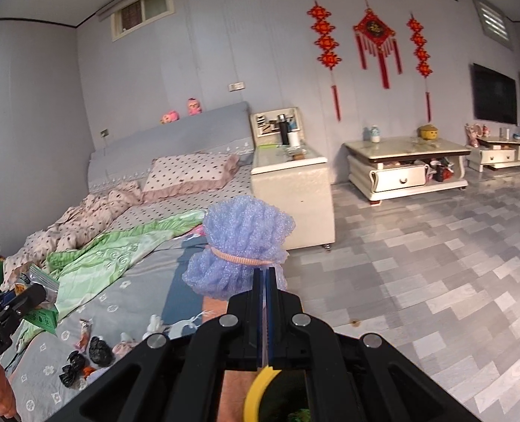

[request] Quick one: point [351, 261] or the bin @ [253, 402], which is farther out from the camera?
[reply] point [351, 261]
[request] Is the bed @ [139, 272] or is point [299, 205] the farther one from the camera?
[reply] point [299, 205]
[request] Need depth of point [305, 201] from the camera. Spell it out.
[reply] one hundred thirty-five centimetres
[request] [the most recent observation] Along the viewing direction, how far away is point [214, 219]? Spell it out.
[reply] fourteen centimetres
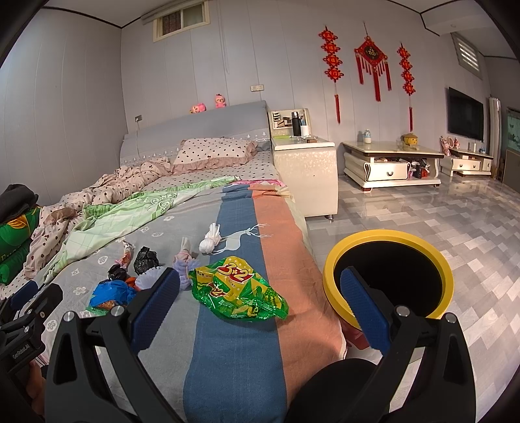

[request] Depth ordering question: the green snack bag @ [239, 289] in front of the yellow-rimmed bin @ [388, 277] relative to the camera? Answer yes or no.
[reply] yes
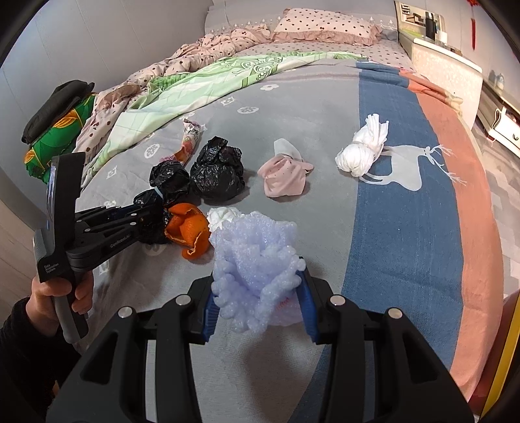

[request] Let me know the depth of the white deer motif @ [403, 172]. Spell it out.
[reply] nineteen centimetres
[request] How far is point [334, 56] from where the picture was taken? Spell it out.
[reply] fifty-one centimetres
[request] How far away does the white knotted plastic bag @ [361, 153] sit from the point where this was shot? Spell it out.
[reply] nineteen centimetres
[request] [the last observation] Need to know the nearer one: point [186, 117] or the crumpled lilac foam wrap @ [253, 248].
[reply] the crumpled lilac foam wrap @ [253, 248]
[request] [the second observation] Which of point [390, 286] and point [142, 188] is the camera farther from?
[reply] point [142, 188]
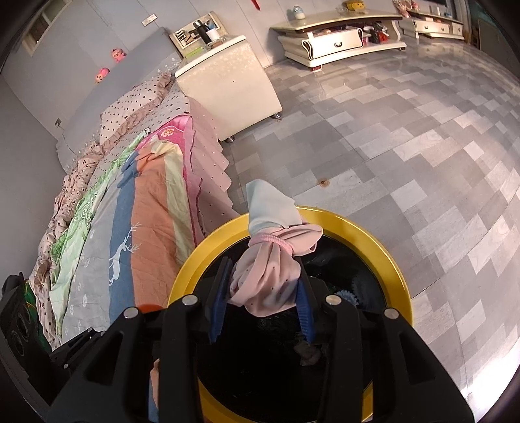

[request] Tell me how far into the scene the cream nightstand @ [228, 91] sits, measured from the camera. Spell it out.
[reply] ninety-nine centimetres
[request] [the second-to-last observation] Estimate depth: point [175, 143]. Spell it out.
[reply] thirty-eight centimetres
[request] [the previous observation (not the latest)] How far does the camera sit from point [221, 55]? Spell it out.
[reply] one hundred three centimetres
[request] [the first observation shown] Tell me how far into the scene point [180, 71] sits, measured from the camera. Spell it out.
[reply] two hundred two centimetres
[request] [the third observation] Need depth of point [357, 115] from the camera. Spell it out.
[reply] twenty-eight centimetres
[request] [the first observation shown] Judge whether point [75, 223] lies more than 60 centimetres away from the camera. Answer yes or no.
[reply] yes
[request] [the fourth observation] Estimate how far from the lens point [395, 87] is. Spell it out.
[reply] ninety-seven centimetres
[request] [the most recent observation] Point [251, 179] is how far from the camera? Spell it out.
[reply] one hundred four centimetres
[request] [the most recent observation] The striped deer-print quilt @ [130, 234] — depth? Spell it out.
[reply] thirty-eight centimetres
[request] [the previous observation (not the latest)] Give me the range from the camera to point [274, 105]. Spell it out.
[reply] thirty-seven centimetres
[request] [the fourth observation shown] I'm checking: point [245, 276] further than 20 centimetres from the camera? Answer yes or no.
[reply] no
